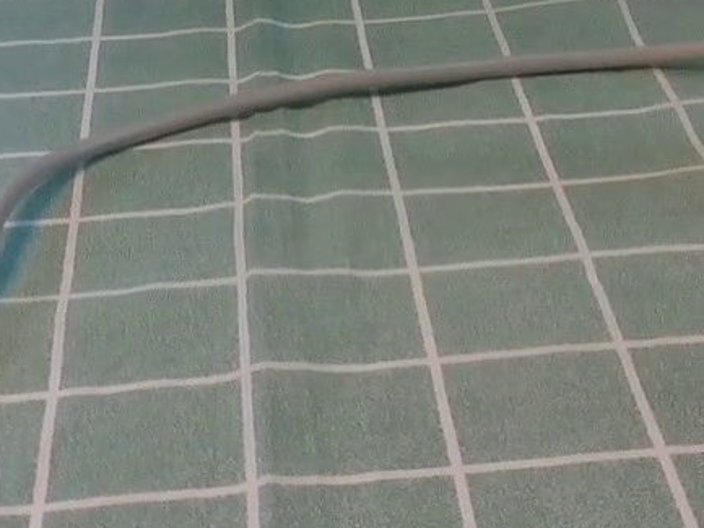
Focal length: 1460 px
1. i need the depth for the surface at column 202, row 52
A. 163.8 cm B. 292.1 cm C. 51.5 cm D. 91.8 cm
C
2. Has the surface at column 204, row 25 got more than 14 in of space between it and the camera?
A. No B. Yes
B
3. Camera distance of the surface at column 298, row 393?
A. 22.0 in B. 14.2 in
B
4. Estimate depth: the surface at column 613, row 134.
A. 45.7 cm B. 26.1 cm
A
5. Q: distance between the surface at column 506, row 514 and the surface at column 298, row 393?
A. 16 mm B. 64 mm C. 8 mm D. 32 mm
B
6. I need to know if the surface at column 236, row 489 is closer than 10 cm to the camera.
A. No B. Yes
A
